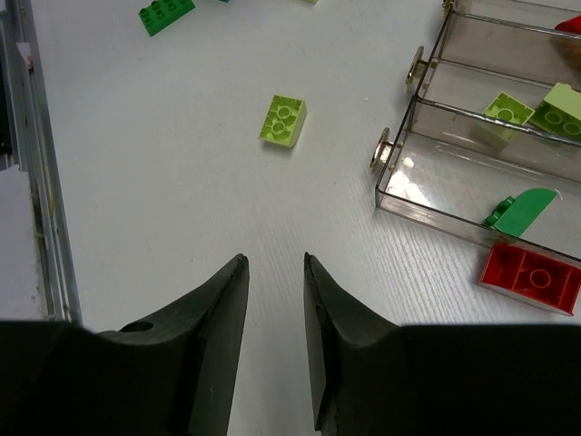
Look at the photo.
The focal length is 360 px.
[request] The loose red brick located at (x=531, y=277) sits toward which compass direction, west or east, if this photo was taken with the camera level and looking south?
[reply] West.
[request] If this photo were printed on clear film and viewed from the back, would the loose red brick located at (x=531, y=277) be on the left or right of the lone pale yellow-green brick located at (x=284, y=120)?
[reply] Left.
